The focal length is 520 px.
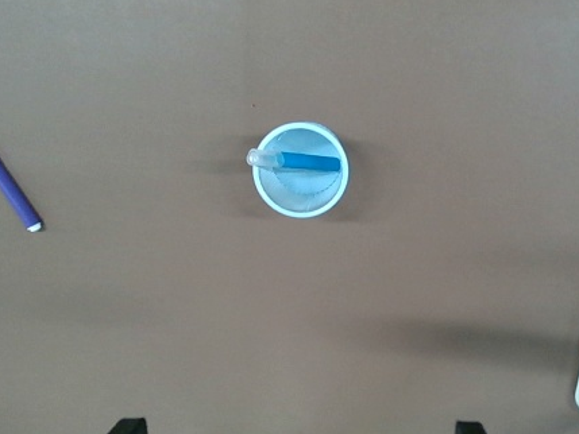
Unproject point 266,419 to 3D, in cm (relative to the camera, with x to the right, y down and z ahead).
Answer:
(-3.0, 26.5, 67.3)

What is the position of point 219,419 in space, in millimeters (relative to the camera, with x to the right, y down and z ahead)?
(-91, 266, 680)

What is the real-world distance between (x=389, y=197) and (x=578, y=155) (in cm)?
21.5

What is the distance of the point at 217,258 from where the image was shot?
0.630 m

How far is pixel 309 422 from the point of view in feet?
2.187

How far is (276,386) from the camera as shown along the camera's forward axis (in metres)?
0.660

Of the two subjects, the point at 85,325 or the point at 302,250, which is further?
the point at 85,325

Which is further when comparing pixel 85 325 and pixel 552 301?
pixel 85 325

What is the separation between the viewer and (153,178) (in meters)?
0.617

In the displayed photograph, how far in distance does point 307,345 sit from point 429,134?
11.57 inches

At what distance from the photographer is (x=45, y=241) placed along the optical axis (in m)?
0.649

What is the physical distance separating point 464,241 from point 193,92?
34.9cm

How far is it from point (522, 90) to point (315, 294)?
32.9cm

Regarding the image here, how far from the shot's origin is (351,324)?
63.0cm

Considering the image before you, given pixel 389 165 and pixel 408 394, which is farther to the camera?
pixel 408 394

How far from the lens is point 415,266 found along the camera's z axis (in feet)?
1.984

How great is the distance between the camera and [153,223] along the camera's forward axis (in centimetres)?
62.9
